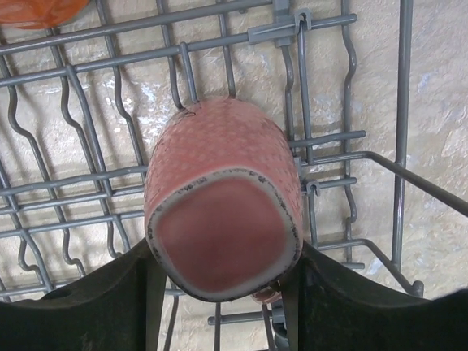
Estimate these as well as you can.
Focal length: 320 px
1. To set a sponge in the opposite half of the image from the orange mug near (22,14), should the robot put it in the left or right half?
Right
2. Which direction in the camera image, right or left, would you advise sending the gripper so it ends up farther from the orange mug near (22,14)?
Right
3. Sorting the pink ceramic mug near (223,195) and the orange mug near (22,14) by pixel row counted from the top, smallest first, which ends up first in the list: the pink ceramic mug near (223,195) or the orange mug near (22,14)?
The orange mug
